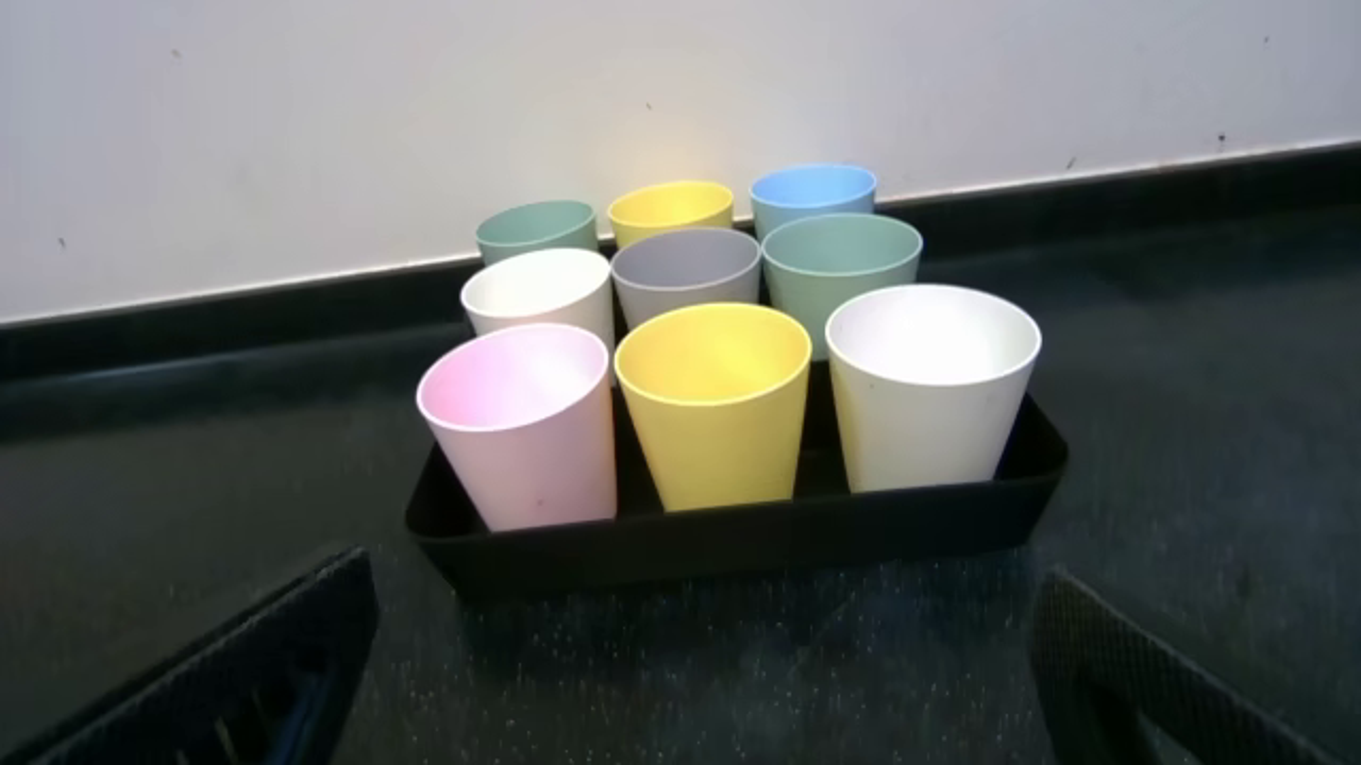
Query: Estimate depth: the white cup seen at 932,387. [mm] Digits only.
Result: 233
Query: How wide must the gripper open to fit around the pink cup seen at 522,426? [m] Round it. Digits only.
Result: 0.07
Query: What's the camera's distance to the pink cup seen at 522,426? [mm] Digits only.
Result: 241
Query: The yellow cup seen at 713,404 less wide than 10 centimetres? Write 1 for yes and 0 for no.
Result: 1
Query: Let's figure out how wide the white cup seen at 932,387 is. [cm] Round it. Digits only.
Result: 7
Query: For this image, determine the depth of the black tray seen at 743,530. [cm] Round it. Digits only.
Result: 26
